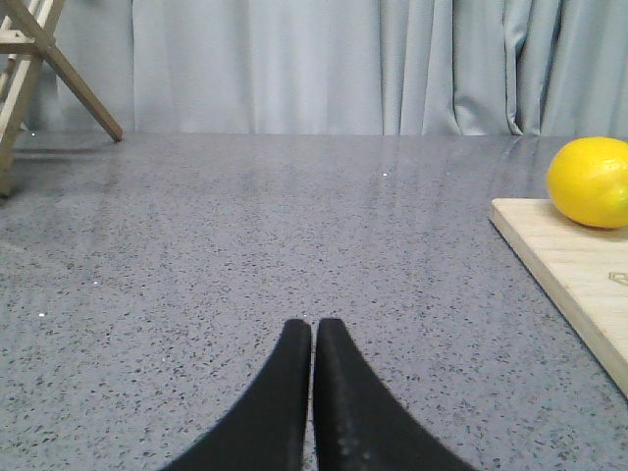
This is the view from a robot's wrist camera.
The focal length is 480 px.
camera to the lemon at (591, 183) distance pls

34.2 cm

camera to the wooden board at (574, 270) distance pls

30.3 cm

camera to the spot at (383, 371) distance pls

24.4 cm

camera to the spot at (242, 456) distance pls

6.1 cm

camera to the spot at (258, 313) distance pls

29.1 cm

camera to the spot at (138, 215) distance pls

43.7 cm

